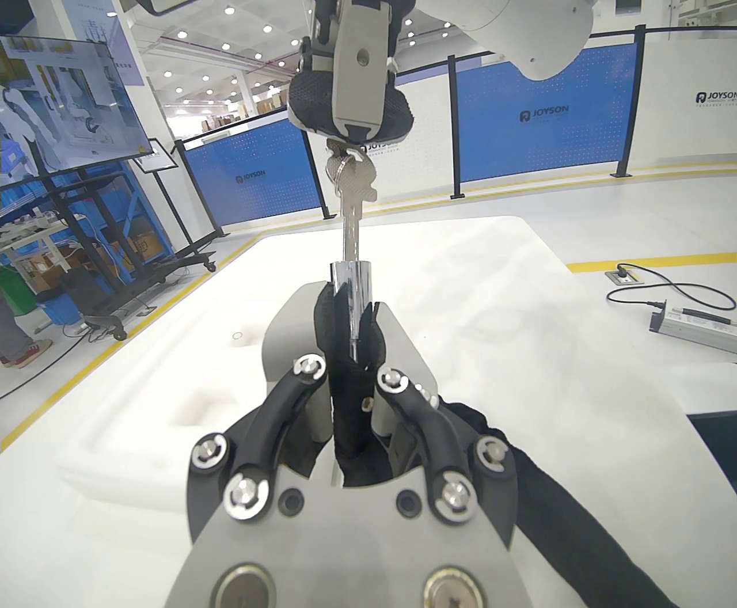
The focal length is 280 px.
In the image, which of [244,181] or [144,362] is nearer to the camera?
[144,362]

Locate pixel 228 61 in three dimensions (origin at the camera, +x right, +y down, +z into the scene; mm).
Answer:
(-1929, -3852, 4051)

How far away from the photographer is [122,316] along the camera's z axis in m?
2.065

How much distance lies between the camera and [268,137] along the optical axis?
286.8 cm

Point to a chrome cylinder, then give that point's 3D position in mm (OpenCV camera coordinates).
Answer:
(351, 282), at (0, -12, 121)

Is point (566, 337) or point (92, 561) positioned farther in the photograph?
point (566, 337)

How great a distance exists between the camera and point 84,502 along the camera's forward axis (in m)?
0.191

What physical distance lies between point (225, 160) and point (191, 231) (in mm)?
922

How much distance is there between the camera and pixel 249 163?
307.8 cm

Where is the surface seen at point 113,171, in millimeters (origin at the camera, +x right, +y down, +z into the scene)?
(-2071, -1187, 2256)

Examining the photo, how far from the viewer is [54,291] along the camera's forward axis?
7.127ft

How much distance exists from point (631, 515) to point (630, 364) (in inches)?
5.17

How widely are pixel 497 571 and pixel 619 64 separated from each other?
3358mm

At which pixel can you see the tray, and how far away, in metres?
[145, 438], 0.197 metres

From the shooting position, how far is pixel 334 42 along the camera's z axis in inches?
4.53

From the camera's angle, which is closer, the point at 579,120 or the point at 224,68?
the point at 579,120

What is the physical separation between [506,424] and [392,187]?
3.088m

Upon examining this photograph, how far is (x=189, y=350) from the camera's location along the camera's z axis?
289mm

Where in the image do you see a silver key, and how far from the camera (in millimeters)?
(351, 198), 125 millimeters

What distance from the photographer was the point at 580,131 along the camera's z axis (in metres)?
2.219
